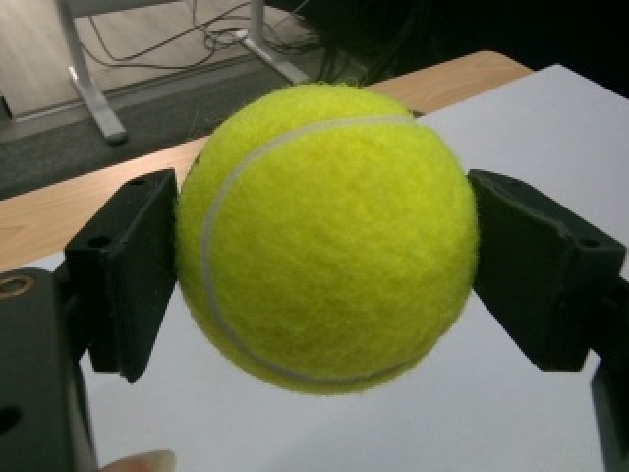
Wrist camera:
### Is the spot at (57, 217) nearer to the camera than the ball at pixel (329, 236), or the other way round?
The ball at pixel (329, 236).

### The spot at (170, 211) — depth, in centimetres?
Maybe 10.0 cm.

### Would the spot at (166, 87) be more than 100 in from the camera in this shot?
no

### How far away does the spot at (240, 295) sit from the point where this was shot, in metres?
It's roughly 0.084 m from the lens.

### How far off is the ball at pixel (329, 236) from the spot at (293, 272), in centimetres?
Estimated: 0.9 cm.

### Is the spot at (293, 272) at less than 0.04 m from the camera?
no

